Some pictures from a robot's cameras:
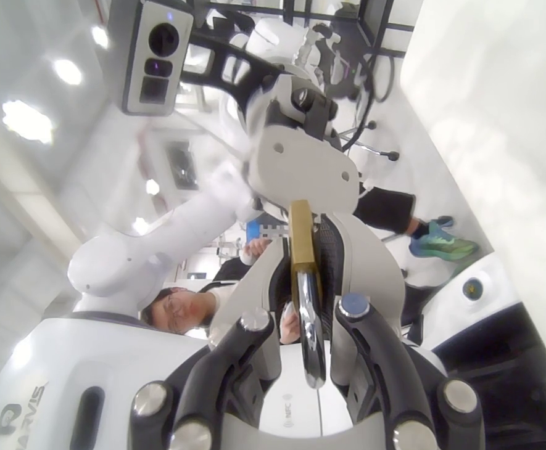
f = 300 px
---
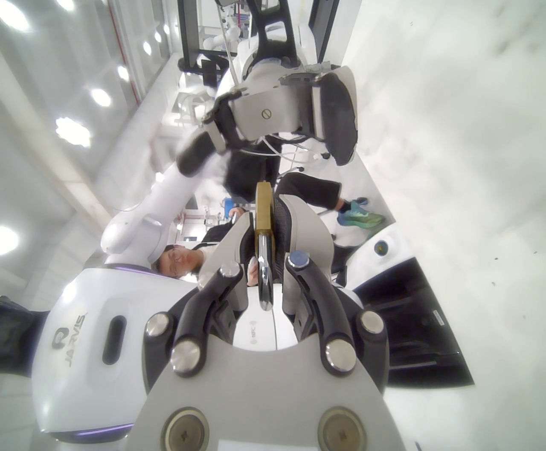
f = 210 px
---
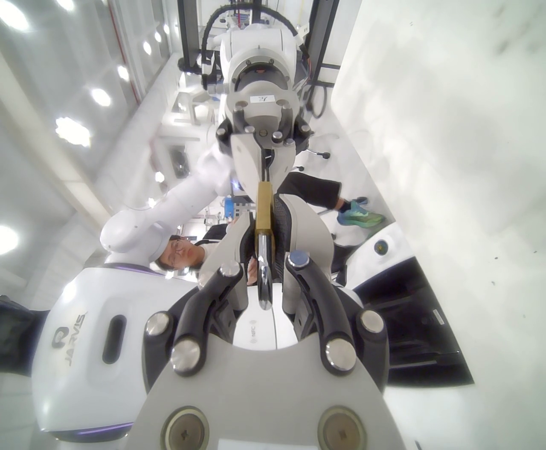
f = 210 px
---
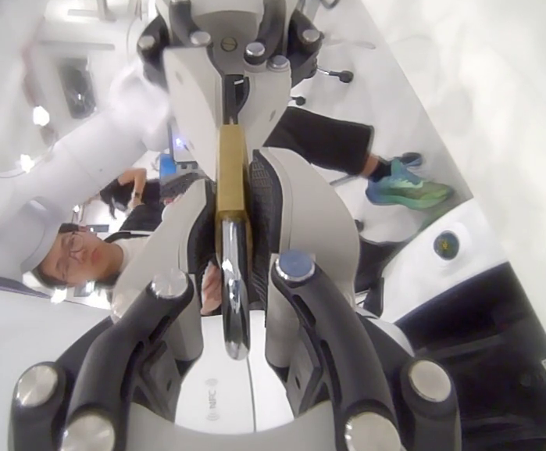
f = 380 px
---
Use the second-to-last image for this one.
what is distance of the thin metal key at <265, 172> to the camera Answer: 158 mm
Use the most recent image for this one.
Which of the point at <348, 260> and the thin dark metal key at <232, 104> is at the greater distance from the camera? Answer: the thin dark metal key at <232, 104>
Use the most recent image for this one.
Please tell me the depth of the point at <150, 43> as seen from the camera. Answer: 163 mm
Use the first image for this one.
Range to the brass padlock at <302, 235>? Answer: 114 mm
